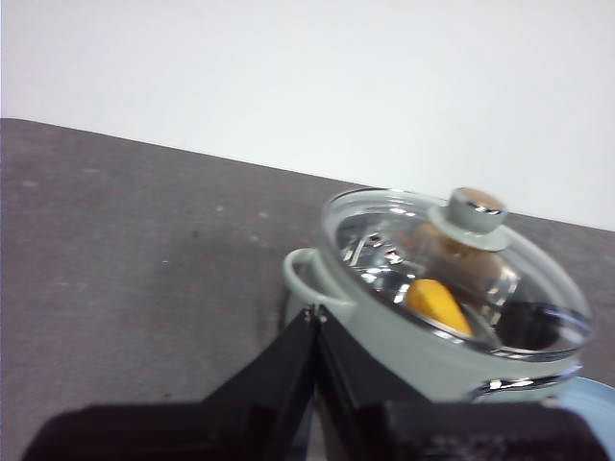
**Question:** Sideways distance, fingertips to the yellow corn at pixel (438, 305) (meters)? Return JSON. Positive means right.
**Answer:** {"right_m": 0.116}

**Question:** what's the side-to-side gap from the fingers to the steamer at pixel (385, 336)
Give it in meters. Return JSON. Use signs: + is right.
**Answer:** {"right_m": 0.049}

**Question:** What's the distance to the yellow corn at pixel (438, 305) from the camera position (meters)? Return JSON.
**Answer:** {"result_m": 0.410}

